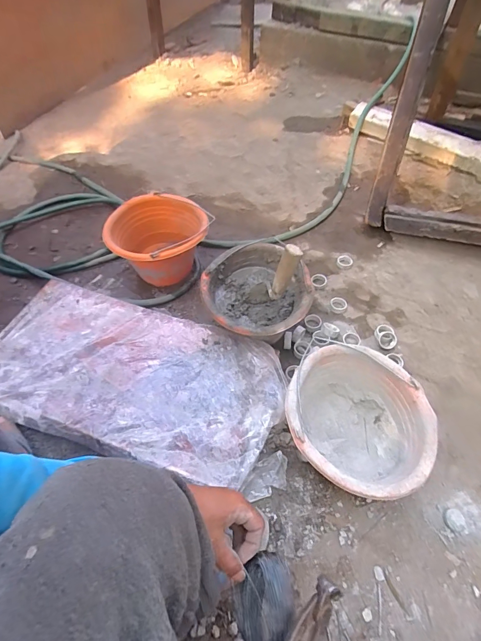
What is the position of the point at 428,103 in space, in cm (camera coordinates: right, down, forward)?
(73.5, -84.8, 140.2)

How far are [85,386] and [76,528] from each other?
587 millimetres

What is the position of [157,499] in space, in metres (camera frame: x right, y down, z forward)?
(-0.055, 0.118, 0.236)

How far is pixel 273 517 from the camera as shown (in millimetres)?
664

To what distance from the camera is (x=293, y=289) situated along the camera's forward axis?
0.822 m

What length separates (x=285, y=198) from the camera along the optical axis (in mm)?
1211

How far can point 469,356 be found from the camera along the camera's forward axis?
2.803 ft

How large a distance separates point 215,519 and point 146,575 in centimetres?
17.8

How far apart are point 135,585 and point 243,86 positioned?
1921 millimetres

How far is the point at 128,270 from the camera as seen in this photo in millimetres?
1036

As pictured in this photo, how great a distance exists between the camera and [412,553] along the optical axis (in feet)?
2.092

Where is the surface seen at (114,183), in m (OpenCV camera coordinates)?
(-0.473, -0.513, 1.345)

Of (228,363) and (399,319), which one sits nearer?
(228,363)

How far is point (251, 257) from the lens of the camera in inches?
34.29

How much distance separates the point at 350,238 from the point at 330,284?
197 millimetres

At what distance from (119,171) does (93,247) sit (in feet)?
1.469

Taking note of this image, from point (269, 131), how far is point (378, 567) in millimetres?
1452

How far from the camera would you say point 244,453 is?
65.2 cm

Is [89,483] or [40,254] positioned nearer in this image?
[89,483]

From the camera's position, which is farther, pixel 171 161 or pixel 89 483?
pixel 171 161

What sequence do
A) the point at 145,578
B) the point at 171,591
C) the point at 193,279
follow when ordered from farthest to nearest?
the point at 193,279, the point at 171,591, the point at 145,578

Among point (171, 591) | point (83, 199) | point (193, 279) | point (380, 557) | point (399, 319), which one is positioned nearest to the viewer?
point (171, 591)

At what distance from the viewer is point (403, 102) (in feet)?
2.869
